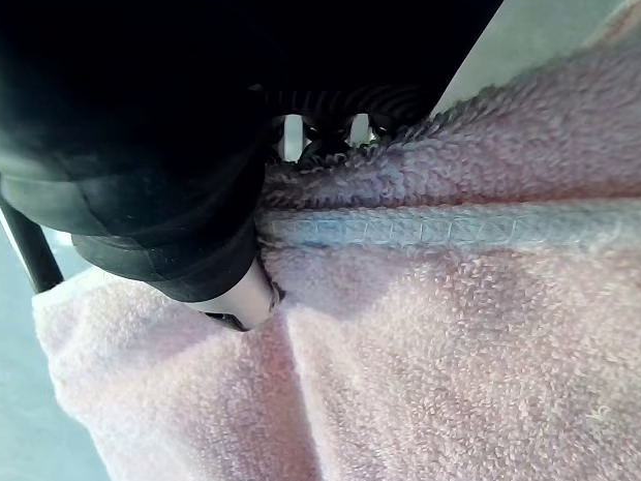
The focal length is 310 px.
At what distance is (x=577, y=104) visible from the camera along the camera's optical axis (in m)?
0.094

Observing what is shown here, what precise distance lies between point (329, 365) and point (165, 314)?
0.056 meters

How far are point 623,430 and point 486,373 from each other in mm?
41

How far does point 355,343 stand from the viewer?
0.098 metres

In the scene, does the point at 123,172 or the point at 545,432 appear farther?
the point at 545,432

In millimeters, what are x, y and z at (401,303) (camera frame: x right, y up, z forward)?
(23, -18, 89)

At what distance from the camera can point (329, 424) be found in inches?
4.14

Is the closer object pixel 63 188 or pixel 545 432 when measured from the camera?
pixel 63 188

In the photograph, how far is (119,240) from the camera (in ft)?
0.235

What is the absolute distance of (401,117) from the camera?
0.079m

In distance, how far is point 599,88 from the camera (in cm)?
9.4

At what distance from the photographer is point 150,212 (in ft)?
0.221

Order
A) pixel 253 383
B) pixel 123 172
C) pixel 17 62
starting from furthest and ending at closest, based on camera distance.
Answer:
pixel 253 383, pixel 123 172, pixel 17 62

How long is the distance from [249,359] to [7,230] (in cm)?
16.0

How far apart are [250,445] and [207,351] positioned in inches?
1.54

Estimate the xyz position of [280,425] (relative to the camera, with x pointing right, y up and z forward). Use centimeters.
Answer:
(-1.4, -6.6, 10.9)

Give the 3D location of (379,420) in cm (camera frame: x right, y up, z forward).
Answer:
(1.9, -5.7, 9.8)

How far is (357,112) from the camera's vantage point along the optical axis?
7.5 cm

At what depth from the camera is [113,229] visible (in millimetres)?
67

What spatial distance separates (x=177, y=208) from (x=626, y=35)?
4.74 inches

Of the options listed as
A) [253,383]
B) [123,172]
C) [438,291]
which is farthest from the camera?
[253,383]

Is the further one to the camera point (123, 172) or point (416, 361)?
point (416, 361)
